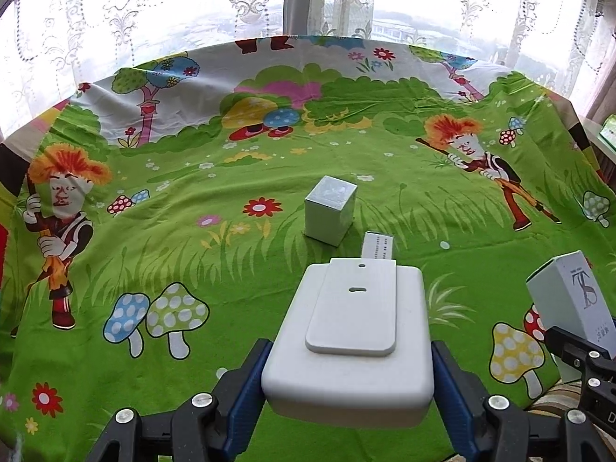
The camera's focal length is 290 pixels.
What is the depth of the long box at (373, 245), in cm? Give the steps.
Real size ≈ 2.4 cm
Edge pixels: (362, 244), (393, 247)
Size in pixels = √((393 - 362)² + (247 - 244)²) = 31 px
Distance = focal length · real size / size in pixels = 290 · 2.4 / 31 = 22.5 cm
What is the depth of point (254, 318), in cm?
21.1
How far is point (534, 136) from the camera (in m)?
0.380
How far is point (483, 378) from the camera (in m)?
0.196
